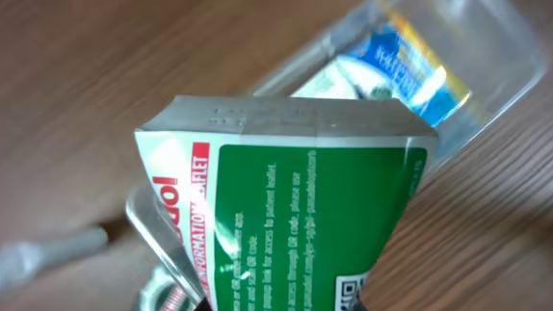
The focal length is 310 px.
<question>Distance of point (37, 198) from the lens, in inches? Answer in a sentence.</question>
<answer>Relative to the camera, point (37, 198) sits at a depth of 13.1in.</answer>
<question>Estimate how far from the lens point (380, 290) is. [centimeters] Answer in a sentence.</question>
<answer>From where the picture was taken, point (380, 290) is about 31.5cm away.</answer>
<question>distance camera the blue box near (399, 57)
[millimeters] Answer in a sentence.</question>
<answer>From the lens, the blue box near (399, 57) is about 298mm away.</answer>
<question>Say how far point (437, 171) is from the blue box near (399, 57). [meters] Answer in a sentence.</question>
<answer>Measured point to point, point (437, 171) and the blue box near (399, 57) are 0.126m apart.</answer>
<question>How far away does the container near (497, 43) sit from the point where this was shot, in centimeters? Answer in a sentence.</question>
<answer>The estimated depth of the container near (497, 43) from the camera is 33.4cm.</answer>
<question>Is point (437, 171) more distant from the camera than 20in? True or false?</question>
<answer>False</answer>
